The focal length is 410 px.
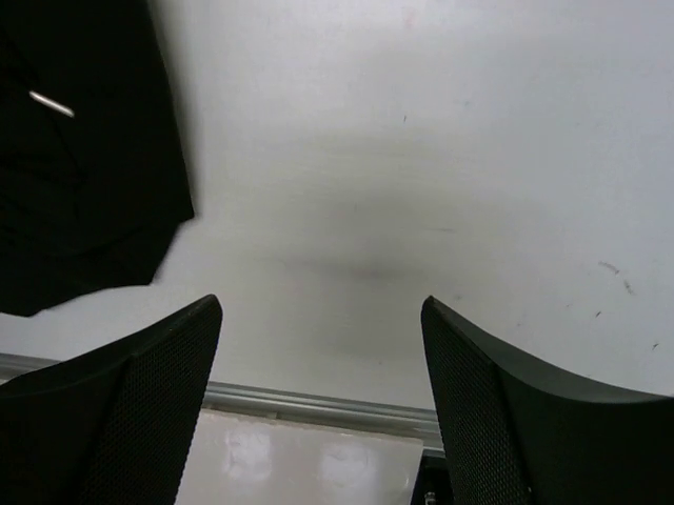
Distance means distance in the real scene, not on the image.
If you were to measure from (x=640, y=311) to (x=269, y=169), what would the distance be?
0.277 meters

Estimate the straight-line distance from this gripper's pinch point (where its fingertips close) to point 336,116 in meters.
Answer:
0.151

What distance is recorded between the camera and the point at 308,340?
0.325m

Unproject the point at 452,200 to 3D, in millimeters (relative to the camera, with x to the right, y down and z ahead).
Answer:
(75, -38, 270)

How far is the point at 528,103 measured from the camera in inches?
9.57

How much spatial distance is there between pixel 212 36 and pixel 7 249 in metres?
0.221

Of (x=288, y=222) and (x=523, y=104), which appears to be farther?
(x=288, y=222)

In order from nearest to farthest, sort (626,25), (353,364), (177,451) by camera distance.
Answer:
(177,451), (626,25), (353,364)

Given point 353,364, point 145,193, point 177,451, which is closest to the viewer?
point 177,451

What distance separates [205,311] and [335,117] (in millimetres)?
169

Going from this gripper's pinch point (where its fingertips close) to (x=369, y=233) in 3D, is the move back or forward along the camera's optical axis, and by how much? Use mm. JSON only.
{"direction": "forward", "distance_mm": 135}

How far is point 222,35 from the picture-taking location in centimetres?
24.5

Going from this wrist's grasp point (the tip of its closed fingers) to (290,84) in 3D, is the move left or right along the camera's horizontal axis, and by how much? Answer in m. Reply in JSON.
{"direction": "left", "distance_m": 0.023}

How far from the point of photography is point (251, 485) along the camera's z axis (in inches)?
15.31

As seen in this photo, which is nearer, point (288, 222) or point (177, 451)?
point (177, 451)

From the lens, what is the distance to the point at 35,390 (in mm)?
66

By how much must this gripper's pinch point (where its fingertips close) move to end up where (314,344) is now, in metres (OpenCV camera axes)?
(-0.012, 0.051, 0.177)

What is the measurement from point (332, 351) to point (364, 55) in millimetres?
213

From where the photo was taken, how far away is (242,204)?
286 millimetres

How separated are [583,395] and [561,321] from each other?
264 millimetres

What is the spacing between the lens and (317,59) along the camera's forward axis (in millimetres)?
245

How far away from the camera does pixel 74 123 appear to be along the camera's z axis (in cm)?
26.5

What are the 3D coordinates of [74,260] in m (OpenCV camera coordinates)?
(-0.198, 0.001, 0.308)

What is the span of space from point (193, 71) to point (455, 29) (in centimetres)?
15.9

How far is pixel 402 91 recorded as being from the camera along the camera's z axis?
0.247 metres

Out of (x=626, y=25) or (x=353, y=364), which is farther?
(x=353, y=364)

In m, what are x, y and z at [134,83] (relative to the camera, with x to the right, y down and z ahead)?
(-0.126, -0.109, 0.254)
